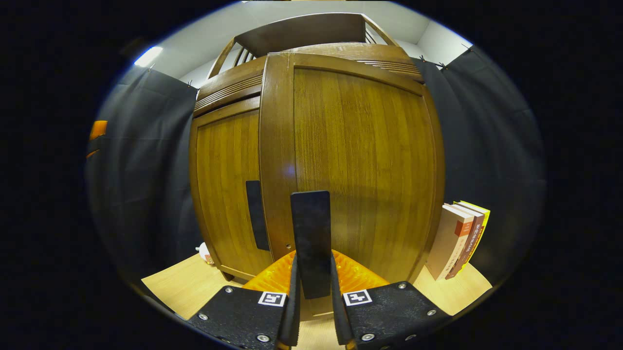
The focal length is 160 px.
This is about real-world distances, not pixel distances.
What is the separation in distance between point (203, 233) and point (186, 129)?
3.078 feet

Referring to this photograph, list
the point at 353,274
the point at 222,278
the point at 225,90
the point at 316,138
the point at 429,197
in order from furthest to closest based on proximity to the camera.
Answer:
the point at 222,278 → the point at 225,90 → the point at 429,197 → the point at 316,138 → the point at 353,274

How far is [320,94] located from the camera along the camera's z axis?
0.486 ft

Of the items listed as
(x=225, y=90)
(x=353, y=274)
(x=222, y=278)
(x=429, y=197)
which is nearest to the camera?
(x=353, y=274)

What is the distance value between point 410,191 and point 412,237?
8.7 centimetres

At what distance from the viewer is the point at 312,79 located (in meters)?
0.14

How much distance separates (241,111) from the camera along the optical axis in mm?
255

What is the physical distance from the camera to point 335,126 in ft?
0.51

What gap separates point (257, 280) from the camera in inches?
3.20

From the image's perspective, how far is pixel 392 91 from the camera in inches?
6.38

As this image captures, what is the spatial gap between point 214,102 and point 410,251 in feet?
1.68

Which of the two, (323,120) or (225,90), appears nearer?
(323,120)

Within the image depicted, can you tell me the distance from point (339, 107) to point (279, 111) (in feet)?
0.22

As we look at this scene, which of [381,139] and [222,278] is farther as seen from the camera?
[222,278]

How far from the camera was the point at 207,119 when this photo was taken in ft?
0.91

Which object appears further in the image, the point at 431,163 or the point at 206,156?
the point at 206,156

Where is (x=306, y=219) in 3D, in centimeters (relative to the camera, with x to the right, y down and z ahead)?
(-0.4, 3.6, 11.7)

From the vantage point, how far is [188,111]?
0.76 m

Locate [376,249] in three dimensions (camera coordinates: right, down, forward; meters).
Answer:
(0.086, 0.109, 0.179)

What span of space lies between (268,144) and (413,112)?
20.2 centimetres

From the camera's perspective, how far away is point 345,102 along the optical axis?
154mm

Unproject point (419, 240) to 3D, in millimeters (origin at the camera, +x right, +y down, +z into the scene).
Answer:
(173, 113, 192)
